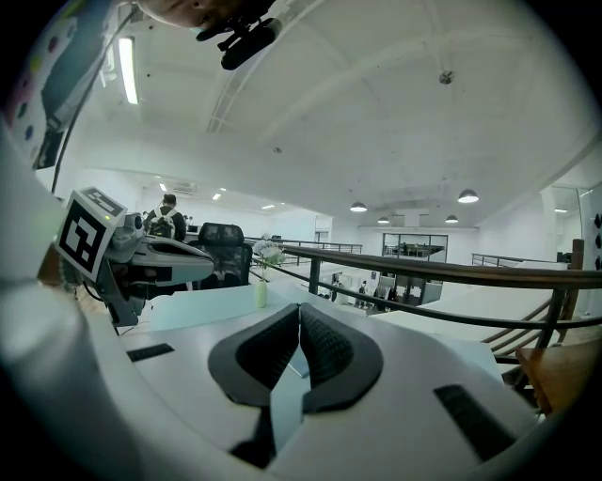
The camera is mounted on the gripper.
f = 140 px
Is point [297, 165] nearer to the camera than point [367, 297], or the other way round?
Going with point [367, 297].
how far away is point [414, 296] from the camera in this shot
Approximately 4.71 metres.
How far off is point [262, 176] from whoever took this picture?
Estimated at 2.87 metres.
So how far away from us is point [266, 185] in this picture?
About 2.96 metres from the camera.
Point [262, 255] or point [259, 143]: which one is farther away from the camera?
Point [259, 143].
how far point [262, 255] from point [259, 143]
I'd say 3.05 metres.
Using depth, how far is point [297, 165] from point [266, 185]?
Close to 0.87 metres.
